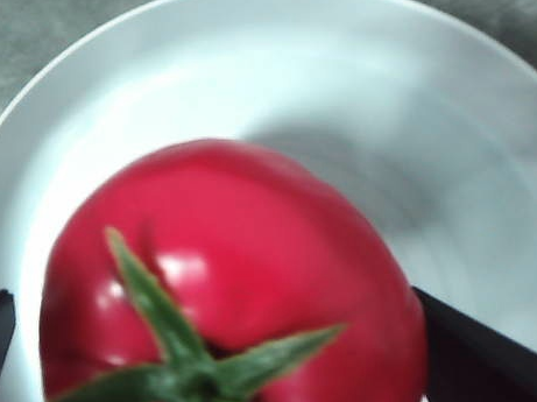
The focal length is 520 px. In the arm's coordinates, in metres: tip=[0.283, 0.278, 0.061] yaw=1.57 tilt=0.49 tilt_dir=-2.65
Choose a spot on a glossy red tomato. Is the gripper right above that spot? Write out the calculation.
Glossy red tomato: at (233, 284)
Going straight down, the gripper lands at: (211, 305)
Gap right in the picture ≈ 0.012 m
Gap up in the picture ≈ 0.010 m
Picture right, in the arm's axes = (cos(yaw), sin(yaw)) = (cos(1.57), sin(1.57)) = (0.001, 1.000)
Picture up, in the arm's axes = (-sin(yaw), cos(yaw)) = (-1.000, 0.001)
Move = gap right × picture right + gap up × picture up = 0.012 × (0.001, 1.000) + 0.010 × (-1.000, 0.001) = (-0.010, 0.012) m
Goal = tip + move = (0.283, 0.278) + (-0.010, 0.012) = (0.273, 0.290) m
Length of the move = √((-0.010)² + 0.012²) = 0.016 m
Lined up (within 0.02 m)? 0.016 < 0.02, so yes
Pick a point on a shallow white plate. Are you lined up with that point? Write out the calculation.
Shallow white plate: at (115, 98)
Going straight down, the gripper lands at: (211, 305)
Gap right in the picture ≈ -0.034 m
Gap up in the picture ≈ 0.054 m
Picture right, in the arm's axes = (cos(yaw), sin(yaw)) = (cos(1.57), sin(1.57)) = (0.001, 1.000)
Picture up, in the arm's axes = (-sin(yaw), cos(yaw)) = (-1.000, 0.001)
Move = gap right × picture right + gap up × picture up = -0.034 × (0.001, 1.000) + 0.054 × (-1.000, 0.001) = (-0.054, -0.034) m
Goal = tip + move = (0.283, 0.278) + (-0.054, -0.034) = (0.229, 0.244) m
Length of the move = √((-0.054)² + (-0.034)²) = 0.064 m
Lined up (within 0.02 m)? 0.064 ≥ 0.02, so no
